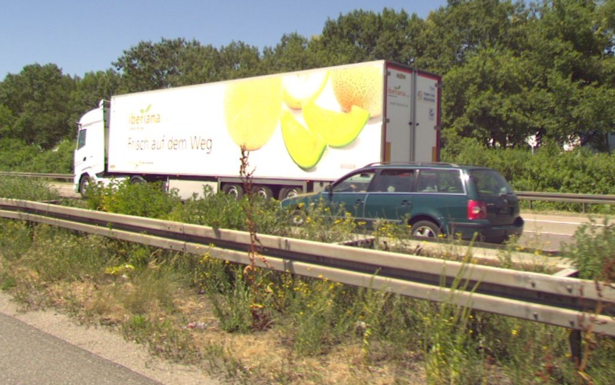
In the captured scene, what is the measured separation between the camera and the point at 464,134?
13240 millimetres

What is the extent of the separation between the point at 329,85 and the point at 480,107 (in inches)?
157

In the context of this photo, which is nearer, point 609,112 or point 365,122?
point 365,122

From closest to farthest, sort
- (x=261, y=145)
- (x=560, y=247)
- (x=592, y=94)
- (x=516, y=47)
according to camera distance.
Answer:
(x=560, y=247) < (x=261, y=145) < (x=592, y=94) < (x=516, y=47)

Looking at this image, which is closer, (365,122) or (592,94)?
(365,122)

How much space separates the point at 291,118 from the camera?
16.5m

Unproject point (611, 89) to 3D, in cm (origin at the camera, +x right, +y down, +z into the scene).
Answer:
(1645, -541, 3142)

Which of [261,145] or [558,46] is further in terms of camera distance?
[558,46]

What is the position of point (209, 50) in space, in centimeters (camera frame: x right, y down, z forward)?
(-1040, -1461, 6247)

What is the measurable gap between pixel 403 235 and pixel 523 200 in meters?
2.01

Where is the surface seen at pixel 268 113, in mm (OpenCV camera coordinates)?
(-1125, -2203, 17117)

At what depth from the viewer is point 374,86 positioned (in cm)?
1445

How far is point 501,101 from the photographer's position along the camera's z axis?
14.5 metres

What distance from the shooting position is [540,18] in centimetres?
3782

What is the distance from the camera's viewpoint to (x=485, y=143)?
13845 mm

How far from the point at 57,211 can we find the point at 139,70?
2430 inches

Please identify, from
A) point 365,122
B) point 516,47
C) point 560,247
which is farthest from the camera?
point 516,47

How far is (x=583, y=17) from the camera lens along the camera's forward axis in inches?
1331

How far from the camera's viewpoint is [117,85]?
73010 mm

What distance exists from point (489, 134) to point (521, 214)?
663 centimetres

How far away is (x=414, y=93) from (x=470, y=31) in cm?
3300

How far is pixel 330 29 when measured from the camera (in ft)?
159

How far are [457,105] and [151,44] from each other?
60.0 metres
